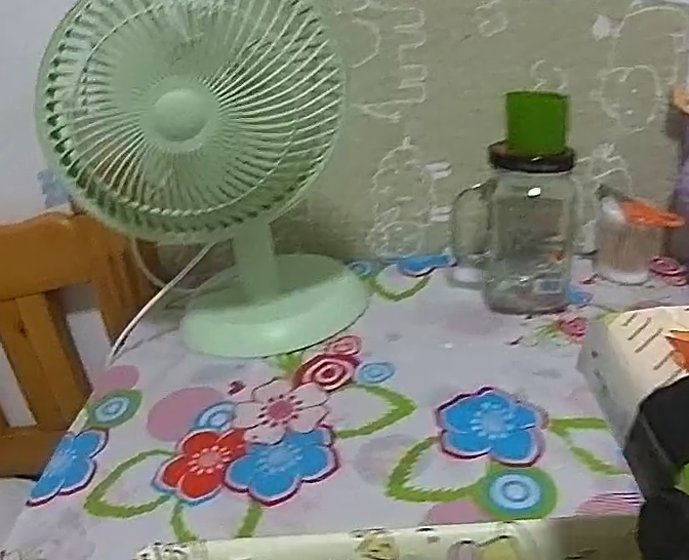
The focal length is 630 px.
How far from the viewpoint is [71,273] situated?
656 mm

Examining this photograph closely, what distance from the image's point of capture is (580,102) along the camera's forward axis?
0.580 m

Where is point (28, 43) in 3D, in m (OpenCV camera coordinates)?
(-0.336, -0.273, 0.584)

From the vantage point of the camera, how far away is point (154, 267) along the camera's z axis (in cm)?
67.5

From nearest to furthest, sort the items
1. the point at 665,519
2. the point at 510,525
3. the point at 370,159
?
1. the point at 665,519
2. the point at 510,525
3. the point at 370,159

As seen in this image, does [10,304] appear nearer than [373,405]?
No

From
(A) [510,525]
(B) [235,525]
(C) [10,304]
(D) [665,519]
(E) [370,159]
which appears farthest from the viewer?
(C) [10,304]

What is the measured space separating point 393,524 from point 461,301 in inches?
10.69

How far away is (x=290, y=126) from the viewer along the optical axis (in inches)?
16.00

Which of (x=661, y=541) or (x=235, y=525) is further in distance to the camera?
(x=235, y=525)

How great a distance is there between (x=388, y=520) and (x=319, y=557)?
0.466 ft

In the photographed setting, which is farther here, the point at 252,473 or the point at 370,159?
the point at 370,159

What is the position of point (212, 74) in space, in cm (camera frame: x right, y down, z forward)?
(-8.3, -13.1, 37.6)

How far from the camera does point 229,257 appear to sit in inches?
26.20

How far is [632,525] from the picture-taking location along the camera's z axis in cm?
18.7

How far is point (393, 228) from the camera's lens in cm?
65.3

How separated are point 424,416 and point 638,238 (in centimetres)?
28.7

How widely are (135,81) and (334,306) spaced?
0.256 meters

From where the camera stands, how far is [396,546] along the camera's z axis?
194mm

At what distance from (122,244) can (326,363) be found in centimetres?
28.6

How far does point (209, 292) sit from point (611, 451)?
38.2cm

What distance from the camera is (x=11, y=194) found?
649mm

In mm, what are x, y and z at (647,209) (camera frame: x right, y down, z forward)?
(269, -77, 529)
